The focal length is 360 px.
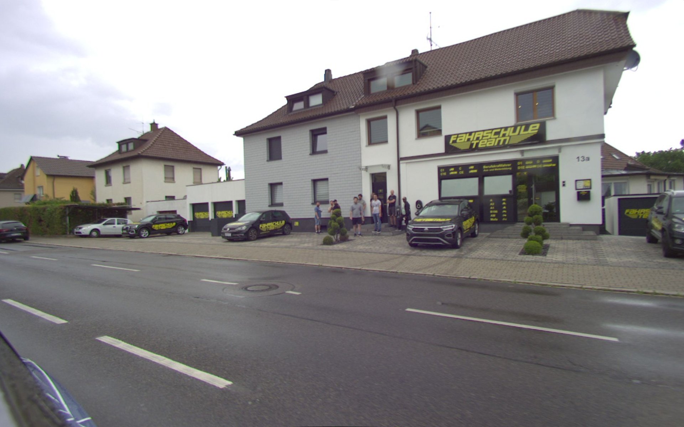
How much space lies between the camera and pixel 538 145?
1423 cm

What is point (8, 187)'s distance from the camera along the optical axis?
56.6 m

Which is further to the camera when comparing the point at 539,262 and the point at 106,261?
the point at 106,261

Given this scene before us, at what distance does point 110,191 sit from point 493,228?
34.5m

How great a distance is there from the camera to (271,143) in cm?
2275

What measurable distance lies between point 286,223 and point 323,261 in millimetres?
8992

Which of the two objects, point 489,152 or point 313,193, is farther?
point 313,193

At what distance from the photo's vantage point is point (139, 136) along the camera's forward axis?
3896 centimetres

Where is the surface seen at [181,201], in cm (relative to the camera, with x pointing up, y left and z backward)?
(85, 1247, -2862)

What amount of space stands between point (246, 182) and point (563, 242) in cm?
1832

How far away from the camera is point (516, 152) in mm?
14773

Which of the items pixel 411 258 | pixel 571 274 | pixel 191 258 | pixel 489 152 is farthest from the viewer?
pixel 489 152

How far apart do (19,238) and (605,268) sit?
32.7m

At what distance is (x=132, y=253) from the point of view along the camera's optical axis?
1577 cm

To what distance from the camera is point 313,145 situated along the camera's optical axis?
20998mm

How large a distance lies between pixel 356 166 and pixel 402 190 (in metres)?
2.96

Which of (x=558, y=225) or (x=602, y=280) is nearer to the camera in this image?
(x=602, y=280)

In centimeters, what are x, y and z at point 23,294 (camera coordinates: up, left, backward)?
(-168, 655, -743)

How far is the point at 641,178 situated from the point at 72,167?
63.8 metres

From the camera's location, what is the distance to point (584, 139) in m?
13.4

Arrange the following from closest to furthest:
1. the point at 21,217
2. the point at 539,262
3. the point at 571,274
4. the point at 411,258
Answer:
the point at 571,274 < the point at 539,262 < the point at 411,258 < the point at 21,217

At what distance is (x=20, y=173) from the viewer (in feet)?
196

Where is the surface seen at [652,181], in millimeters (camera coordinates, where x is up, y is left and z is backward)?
(2300, -23974, -26961)
